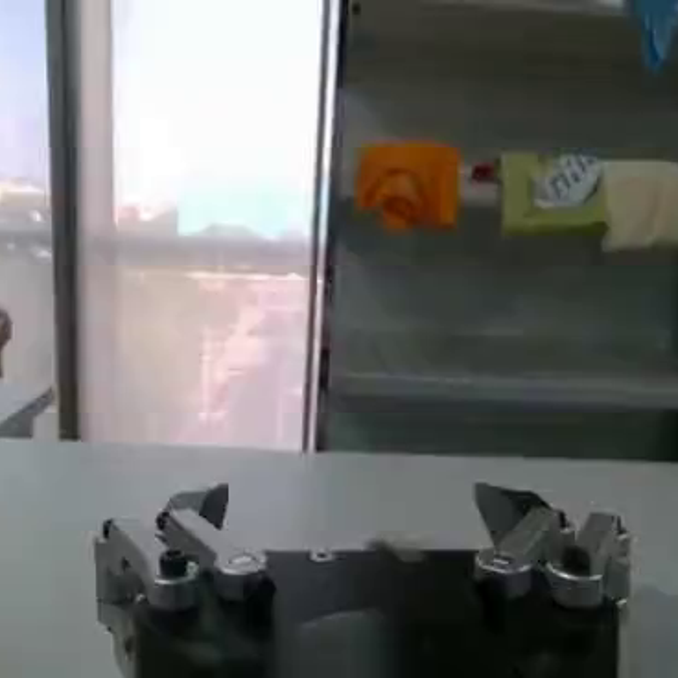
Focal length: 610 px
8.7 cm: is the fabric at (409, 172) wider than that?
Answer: yes
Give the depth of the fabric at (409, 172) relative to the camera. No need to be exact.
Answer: The camera is 42 in from the fabric at (409, 172).
